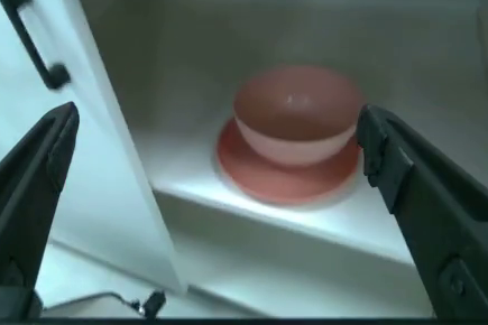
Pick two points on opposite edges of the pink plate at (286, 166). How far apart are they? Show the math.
True span ~ 14.4 cm
Endpoints: (218, 155), (349, 176)
Apparent span = sqrt((349 - 218)**2 + (176 - 155)**2) = 133 px
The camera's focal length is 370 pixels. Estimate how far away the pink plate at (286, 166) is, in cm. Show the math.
Distance = focal length * true span / apparent span = 370 * 14.4 / 133 = 40.1 cm
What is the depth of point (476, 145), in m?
0.390
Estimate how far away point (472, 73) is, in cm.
45.9
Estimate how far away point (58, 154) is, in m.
0.102
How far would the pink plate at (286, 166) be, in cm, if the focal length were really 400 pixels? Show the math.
Distance = focal length * true span / apparent span = 400 * 14.4 / 133 = 43.3 cm
